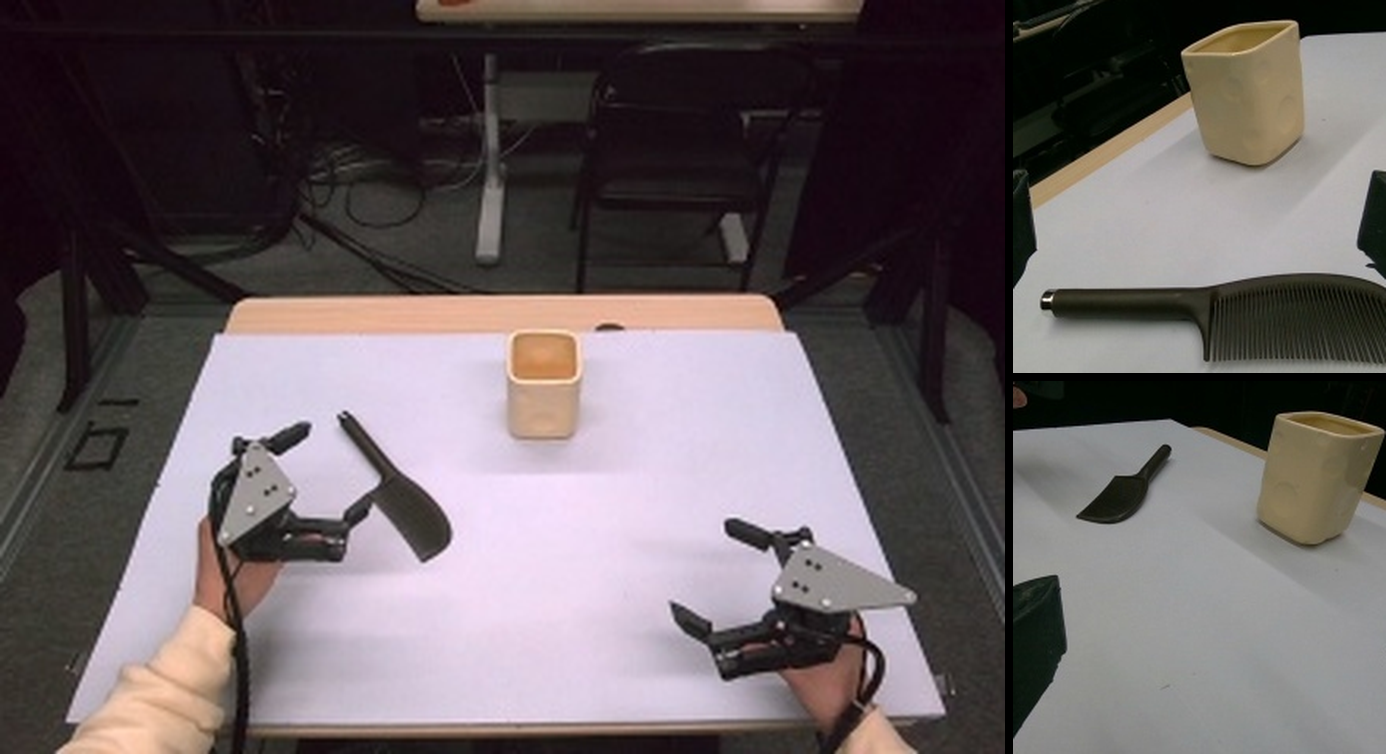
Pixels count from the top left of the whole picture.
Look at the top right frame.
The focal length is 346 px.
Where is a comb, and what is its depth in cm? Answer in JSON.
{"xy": [1248, 318], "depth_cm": 19.5}
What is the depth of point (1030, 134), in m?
1.62
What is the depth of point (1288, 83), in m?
0.29
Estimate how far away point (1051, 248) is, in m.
0.30
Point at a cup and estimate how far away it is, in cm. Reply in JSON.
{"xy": [1248, 91], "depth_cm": 27.5}
